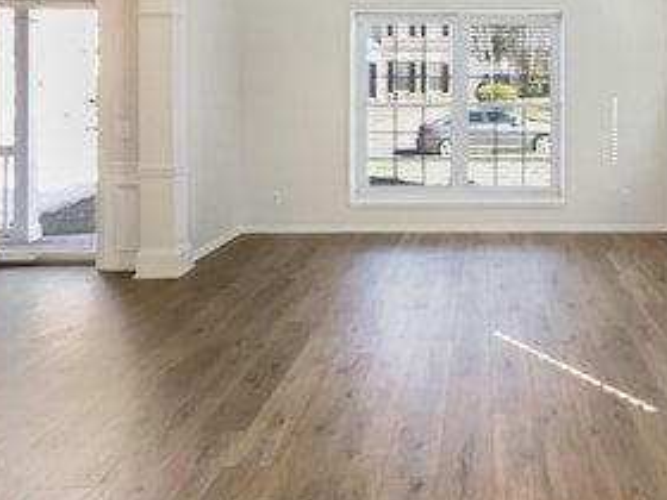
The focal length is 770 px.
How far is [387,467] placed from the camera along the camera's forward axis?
2.91 metres

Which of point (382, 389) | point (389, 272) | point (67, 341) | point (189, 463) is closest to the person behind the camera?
point (189, 463)

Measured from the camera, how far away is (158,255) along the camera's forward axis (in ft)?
20.6

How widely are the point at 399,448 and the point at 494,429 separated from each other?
0.40 meters

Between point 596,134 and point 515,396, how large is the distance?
4390mm

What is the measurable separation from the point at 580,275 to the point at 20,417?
3.68 meters

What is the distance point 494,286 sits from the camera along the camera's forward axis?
212 inches

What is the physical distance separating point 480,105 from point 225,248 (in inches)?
108

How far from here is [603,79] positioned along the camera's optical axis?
22.9 feet

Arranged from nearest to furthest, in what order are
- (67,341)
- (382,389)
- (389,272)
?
1. (382,389)
2. (67,341)
3. (389,272)

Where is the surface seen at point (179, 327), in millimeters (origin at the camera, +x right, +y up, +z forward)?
(-858, -441, 4920)

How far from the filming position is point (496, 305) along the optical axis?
491 centimetres

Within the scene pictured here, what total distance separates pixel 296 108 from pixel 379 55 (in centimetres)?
96

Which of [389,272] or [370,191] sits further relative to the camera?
[370,191]

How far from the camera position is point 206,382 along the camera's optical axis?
3963 mm

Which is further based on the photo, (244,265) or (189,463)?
(244,265)

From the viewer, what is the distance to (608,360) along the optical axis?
12.5ft

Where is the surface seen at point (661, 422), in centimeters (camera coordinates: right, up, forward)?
(135, -72, 305)

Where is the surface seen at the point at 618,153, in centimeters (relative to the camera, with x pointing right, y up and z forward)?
(276, 93, 707)

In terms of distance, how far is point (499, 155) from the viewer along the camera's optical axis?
7.48 meters

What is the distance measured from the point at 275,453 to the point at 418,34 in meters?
5.28

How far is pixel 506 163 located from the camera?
749cm
